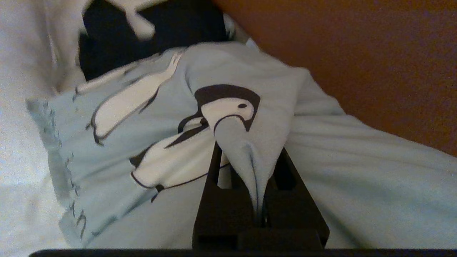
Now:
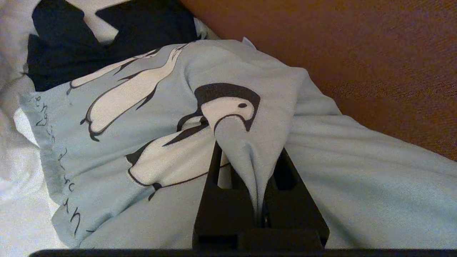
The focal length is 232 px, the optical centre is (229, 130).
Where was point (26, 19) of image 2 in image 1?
[77, 19]
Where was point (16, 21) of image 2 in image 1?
[69, 21]
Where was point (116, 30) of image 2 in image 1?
[153, 27]
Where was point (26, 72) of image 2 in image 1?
[78, 66]
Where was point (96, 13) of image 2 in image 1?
[136, 11]
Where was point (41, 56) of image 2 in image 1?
[90, 52]
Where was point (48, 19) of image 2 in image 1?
[96, 18]
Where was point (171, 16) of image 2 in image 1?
[201, 13]
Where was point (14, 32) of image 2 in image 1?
[67, 31]
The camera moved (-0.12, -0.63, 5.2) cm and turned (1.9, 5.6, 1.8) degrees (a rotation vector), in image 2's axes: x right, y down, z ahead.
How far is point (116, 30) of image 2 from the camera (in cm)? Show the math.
In image 1: (153, 27)
Lens distortion: small
Without the rotation = (153, 27) rotated by (-1.9, -5.6, -1.8) degrees = (125, 35)
Shift in x = 125 − 116 = 9 px, too small to triangulate
Depth by eye ≈ 62.9 cm
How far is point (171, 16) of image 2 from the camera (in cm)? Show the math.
In image 1: (201, 13)
Lens distortion: small
Without the rotation = (201, 13) rotated by (-1.9, -5.6, -1.8) degrees = (175, 22)
Shift in y = 22 − 16 = 6 px, too small to triangulate
Depth by eye ≈ 67.0 cm
